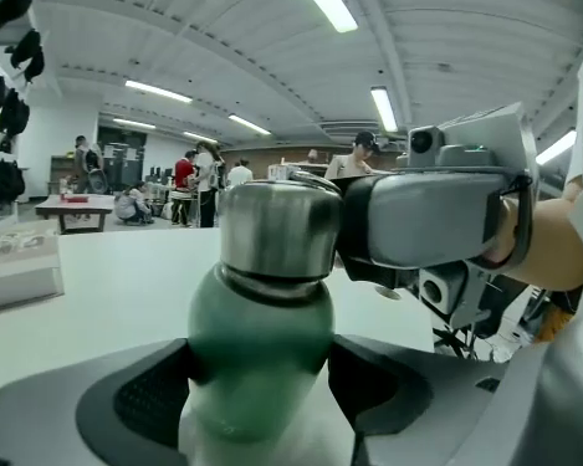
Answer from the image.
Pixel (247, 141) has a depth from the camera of 4899 mm.
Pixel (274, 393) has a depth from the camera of 82 mm.
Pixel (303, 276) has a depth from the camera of 76 mm.
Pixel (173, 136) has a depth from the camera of 4490 mm.
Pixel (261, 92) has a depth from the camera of 3133 mm.
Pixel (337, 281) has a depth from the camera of 379 mm.
